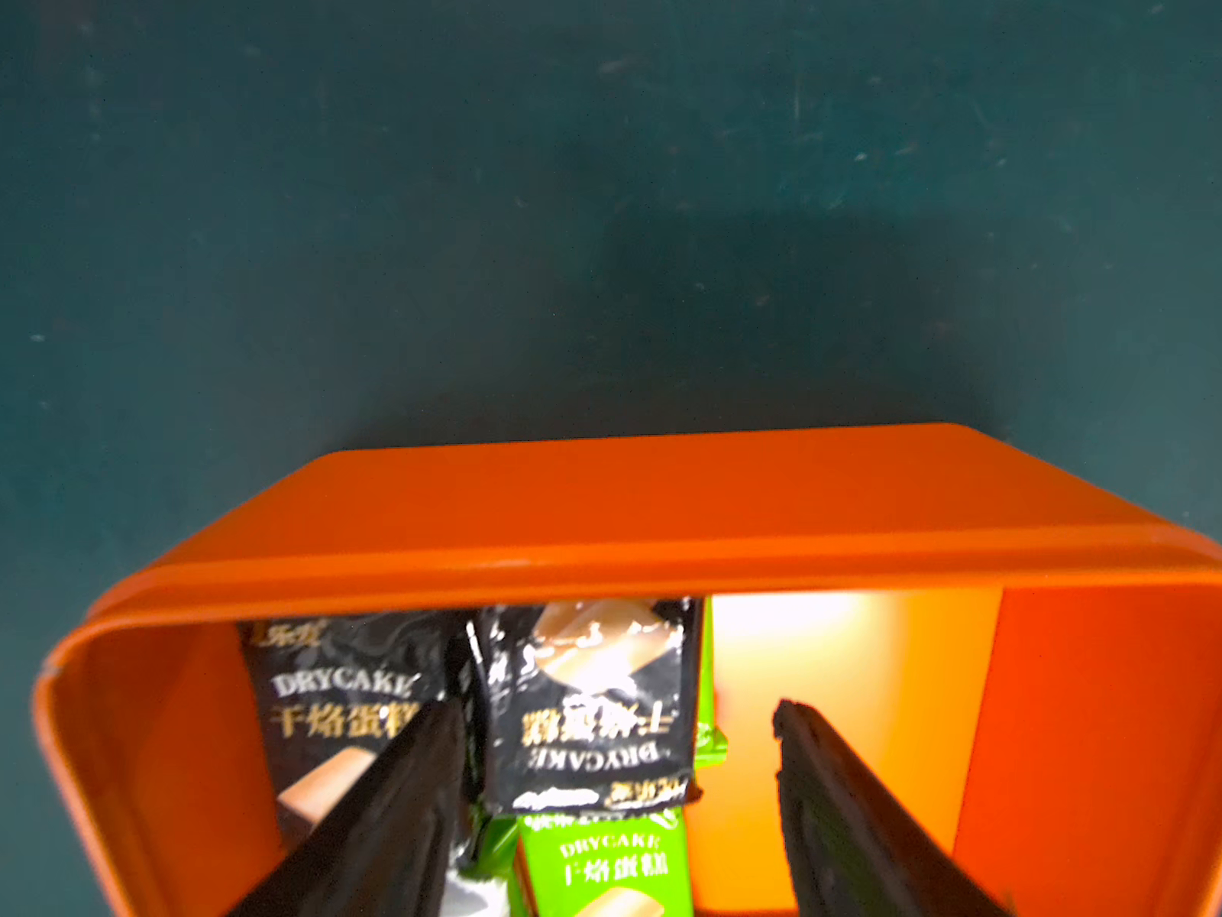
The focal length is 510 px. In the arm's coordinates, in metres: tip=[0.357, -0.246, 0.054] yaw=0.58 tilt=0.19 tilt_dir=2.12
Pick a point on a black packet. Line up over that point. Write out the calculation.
Black packet: at (589, 670)
Going straight down, the gripper lands at: (622, 708)
Gap right in the image: about -0.007 m
Gap up in the image: about 0.008 m
Image right, in the arm's axes = (cos(yaw), sin(yaw)) = (cos(0.58), sin(0.58)) = (0.836, 0.548)
Image up, in the arm's axes = (-sin(yaw), cos(yaw)) = (-0.548, 0.836)
Move = gap right * image right + gap up * image up = -0.007 * (0.836, 0.548) + 0.008 * (-0.548, 0.836) = (-0.010, 0.003) m
Target = tip + move = (0.357, -0.246) + (-0.010, 0.003) = (0.347, -0.243) m
Distance to move = sqrt((-0.010)^2 + 0.003^2) = 0.010 m
Already lined up (within 0.02 m)? 0.010 < 0.02, so yes
